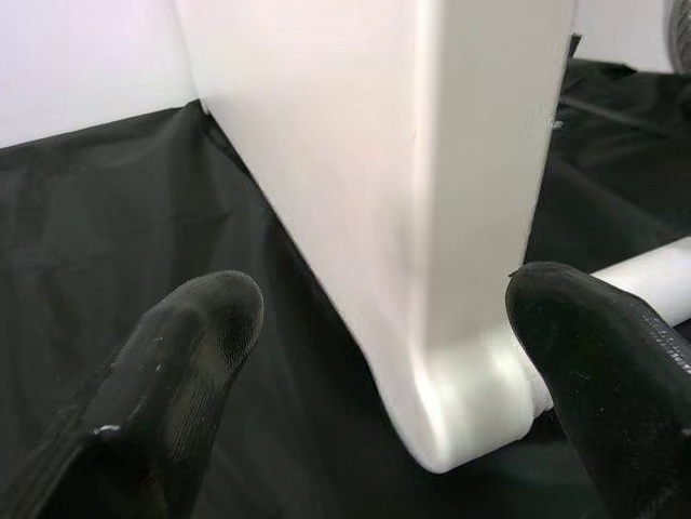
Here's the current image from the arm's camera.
Which is farther from the spot the photo was taken from, point [29, 380] or point [424, 328]?
=> point [29, 380]
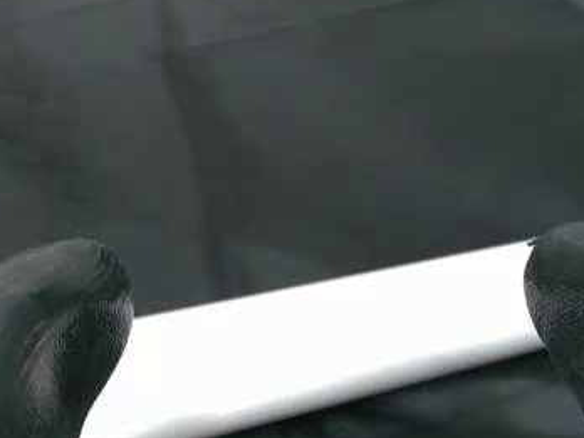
Which is farther from the spot the photo was taken from, point [433, 113] or point [365, 282]?
=> point [433, 113]
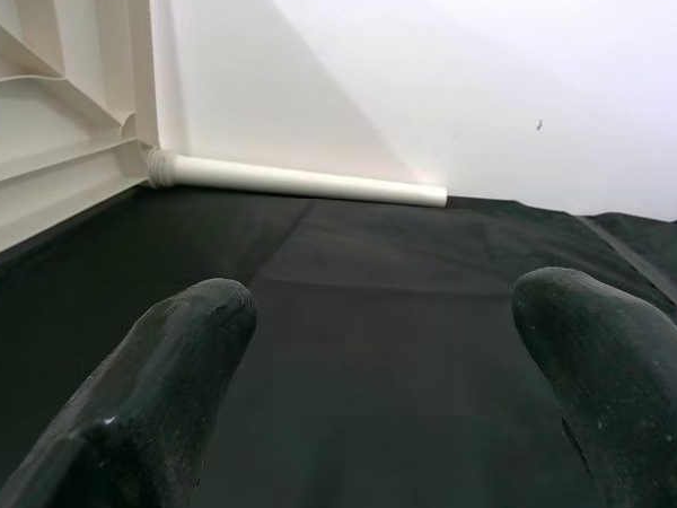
Which is farther from the spot the photo was taken from, point [202, 342] or point [70, 175]?
=> point [70, 175]
